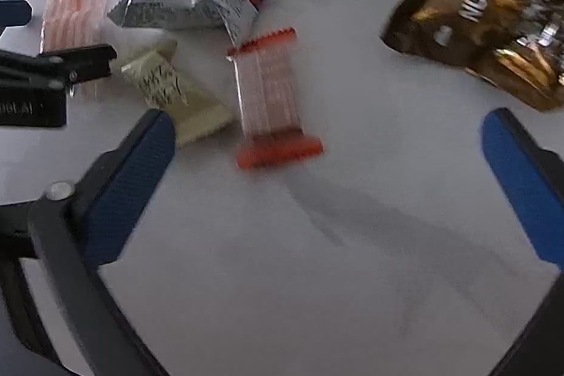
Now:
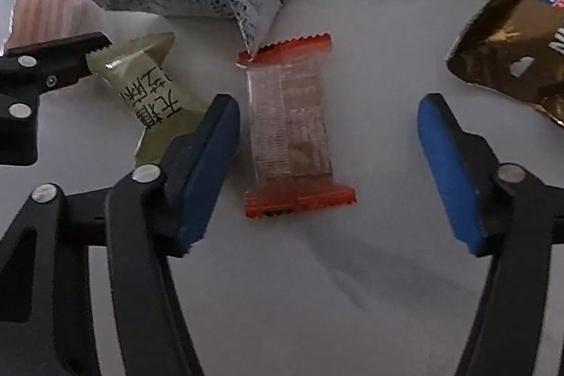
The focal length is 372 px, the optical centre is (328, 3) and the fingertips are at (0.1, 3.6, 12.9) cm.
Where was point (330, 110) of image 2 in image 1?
[298, 84]
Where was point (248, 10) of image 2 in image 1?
[231, 14]
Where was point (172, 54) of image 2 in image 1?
[176, 56]
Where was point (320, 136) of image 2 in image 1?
[290, 103]
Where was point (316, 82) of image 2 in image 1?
[286, 64]
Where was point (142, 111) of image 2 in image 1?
[156, 95]
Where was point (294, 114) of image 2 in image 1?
[270, 89]
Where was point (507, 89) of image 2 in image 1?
[439, 56]
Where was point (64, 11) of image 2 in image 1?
[86, 33]
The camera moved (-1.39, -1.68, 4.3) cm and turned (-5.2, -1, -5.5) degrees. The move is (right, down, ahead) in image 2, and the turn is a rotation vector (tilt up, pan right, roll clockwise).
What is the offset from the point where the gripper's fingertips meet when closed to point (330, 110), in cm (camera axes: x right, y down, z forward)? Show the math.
Match in image 1: (298, 84)
Lens distortion: small
Corrected for the turn = (298, 84) rotated by (5.2, 1, 5.5) degrees = (299, 46)
Shift in y = 46 - 110 = -64 px
Pixels from centre = 46 - 3 = 43 px
Depth = (focal length * move down - pixels from centre * move ahead) / shift = (372 * (-1.68) - 43 * 4.3) / (-64) = (-624.96 - 184.9) / (-64) = -809.86 / (-64) = 12.7 cm
Right of the camera: about 0.1 cm
Down from the camera: about 3.8 cm
From the fingertips = (right, down, depth) - fingertips = (0.1, 3.8, 12.7) - (0.1, 3.6, 12.9) = (0.0, 0.2, -0.2) cm
Between the fingers? yes
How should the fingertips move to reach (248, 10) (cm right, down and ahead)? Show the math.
Match in image 1: (231, 14)
Lens distortion: small
Corrected for the turn = (231, 14) rotated by (5.2, 1, 5.5) degrees = (239, -29)
Shift in y = -29 - 10 = -39 px
Pixels from centre = -29 - 3 = -32 px
Depth = (focal length * move down - pixels from centre * move ahead) / shift = (372 * (-1.68) - (-32) * 4.3) / (-39) = (-624.96 - (-137.6)) / (-39) = -487.36 / (-39) = 12.5 cm
Right of the camera = (x - centre x) * depth / focal length = (248 - 328) * 12.5 / 372 = -2.7 cm
Down from the camera = (y - centre y) * depth / focal length = (10 - 3) * 12.5 / 372 = 0.2 cm
From the fingertips = (right, down, depth) - fingertips = (-2.7, 0.2, 12.5) - (0.1, 3.6, 12.9) = (-2.8, -3.4, -0.4) cm
Between the fingers? no
